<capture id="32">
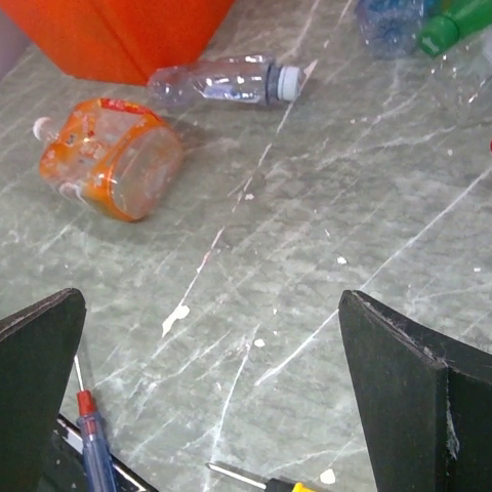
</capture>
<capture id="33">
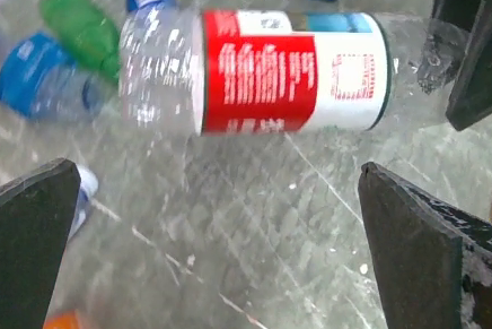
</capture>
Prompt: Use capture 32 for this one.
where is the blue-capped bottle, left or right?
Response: right

